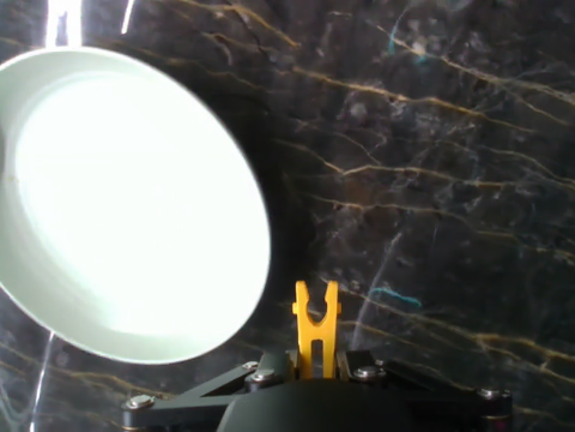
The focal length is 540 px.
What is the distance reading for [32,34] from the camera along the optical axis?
32.5cm

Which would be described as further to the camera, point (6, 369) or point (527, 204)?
point (6, 369)

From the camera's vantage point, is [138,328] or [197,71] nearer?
[197,71]

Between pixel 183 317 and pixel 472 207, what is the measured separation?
0.662 feet

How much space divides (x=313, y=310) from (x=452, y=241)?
0.332 feet

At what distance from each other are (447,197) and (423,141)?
3.5cm

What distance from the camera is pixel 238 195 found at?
322 millimetres

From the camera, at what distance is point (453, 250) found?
1.002 ft

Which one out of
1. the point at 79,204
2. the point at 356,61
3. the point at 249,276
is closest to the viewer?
the point at 356,61

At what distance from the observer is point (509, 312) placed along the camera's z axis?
1.023 ft

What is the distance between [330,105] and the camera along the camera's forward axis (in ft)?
0.956

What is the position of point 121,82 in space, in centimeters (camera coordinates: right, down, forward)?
(-9.3, -7.5, 31.1)

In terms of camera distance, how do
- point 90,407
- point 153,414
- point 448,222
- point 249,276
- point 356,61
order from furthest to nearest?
point 90,407, point 249,276, point 448,222, point 356,61, point 153,414

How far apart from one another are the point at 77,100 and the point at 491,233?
0.251 metres

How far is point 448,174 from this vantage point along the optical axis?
11.34 inches

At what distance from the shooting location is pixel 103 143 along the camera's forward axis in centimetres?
33.7

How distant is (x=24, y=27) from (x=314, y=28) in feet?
0.565

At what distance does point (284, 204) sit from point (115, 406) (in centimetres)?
23.6

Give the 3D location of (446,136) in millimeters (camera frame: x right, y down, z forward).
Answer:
(84, -42, 280)

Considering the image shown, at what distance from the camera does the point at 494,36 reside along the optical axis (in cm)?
25.4

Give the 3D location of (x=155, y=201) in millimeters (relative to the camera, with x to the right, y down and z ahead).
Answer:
(-82, -9, 344)

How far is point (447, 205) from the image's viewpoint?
0.970 ft

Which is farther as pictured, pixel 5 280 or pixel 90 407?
pixel 90 407
